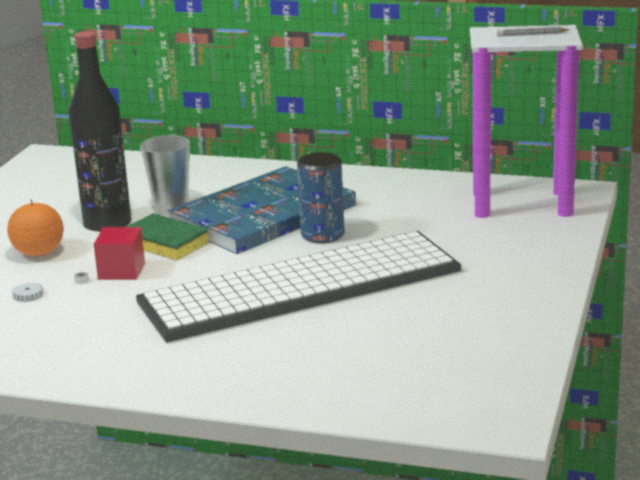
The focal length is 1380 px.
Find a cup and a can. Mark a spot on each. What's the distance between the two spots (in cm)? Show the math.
Cup: at (167, 171), depth ≈ 212.0 cm
Can: at (321, 197), depth ≈ 200.4 cm
Gap in the image plane ≈ 24.0 cm
Depth gap = 212.0 - 200.4 = 11.6 cm
Distance = √(gap in the image plane² + depth gap²) = √(24.0² + 11.6²) = 26.7 cm
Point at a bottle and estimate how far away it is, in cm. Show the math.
Location: (98, 144)
Edges: (71, 134), (121, 127)
Size in the image = √((121 - 71)² + (134 - 127)²) = 50 px
Physical size ≈ 7.6 cm
Depth = focal length · physical size / size in the image = 1380 · 7.6 / 50 = 209.8 cm
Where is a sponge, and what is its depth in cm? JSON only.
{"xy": [170, 236], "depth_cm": 202.7}
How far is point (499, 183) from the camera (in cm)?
221.7
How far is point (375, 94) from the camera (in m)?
2.388
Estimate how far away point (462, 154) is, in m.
2.388
